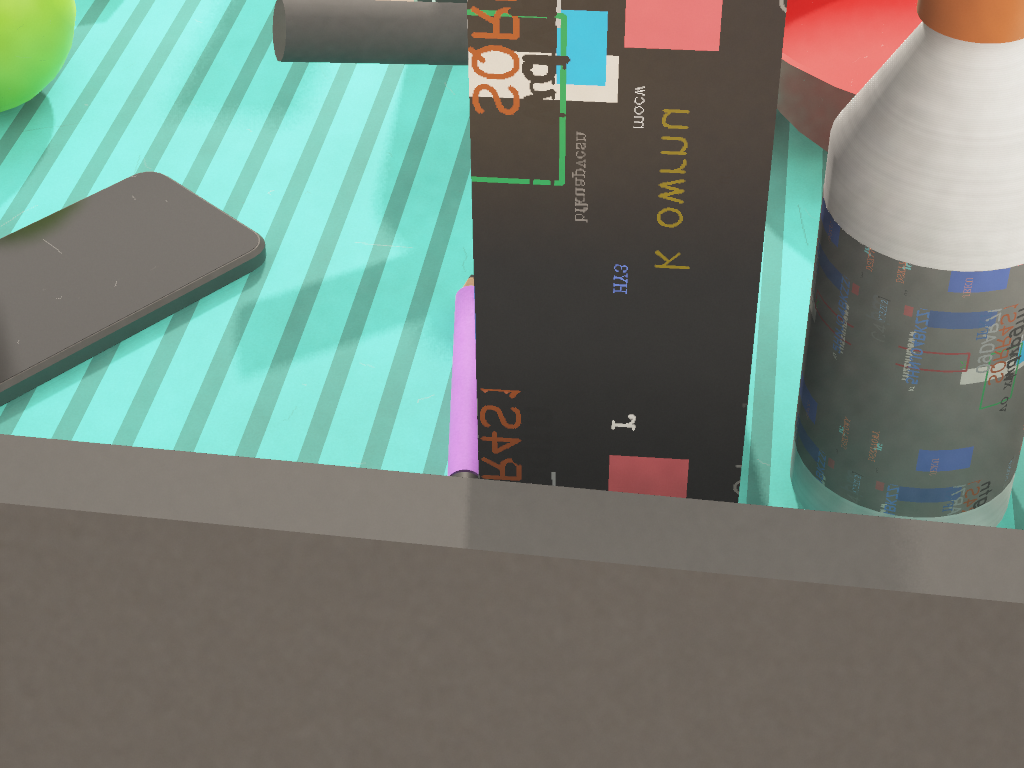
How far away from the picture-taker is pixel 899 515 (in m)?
0.510

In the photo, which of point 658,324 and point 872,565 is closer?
point 872,565

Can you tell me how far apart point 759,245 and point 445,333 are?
0.235 m

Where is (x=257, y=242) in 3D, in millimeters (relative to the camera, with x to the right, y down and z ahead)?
(-87, -48, 626)

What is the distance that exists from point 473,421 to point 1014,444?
15.7cm

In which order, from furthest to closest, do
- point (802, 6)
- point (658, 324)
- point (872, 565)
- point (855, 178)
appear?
point (802, 6) > point (855, 178) > point (658, 324) > point (872, 565)

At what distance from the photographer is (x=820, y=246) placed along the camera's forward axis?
48.8 centimetres

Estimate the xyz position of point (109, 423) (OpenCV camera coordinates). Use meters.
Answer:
(-0.124, 0.012, 0.566)

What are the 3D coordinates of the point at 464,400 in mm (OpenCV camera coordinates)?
(-14, 5, 557)

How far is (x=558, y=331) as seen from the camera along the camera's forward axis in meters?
0.396

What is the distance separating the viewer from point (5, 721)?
1.341ft

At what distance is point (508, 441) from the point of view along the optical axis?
0.417 meters

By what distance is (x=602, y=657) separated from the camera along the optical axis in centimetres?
36.7

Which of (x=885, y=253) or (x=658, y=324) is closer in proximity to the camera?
(x=658, y=324)

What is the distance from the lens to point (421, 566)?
0.358 meters

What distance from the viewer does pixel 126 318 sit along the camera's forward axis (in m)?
0.594

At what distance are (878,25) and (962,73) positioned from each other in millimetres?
320

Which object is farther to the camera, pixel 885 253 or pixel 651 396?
pixel 885 253

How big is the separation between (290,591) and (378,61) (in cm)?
30.6

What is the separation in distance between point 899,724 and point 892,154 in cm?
15.1

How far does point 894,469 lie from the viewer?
0.500 metres

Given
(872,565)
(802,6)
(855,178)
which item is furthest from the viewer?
(802,6)

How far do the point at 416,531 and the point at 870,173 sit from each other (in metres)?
0.166
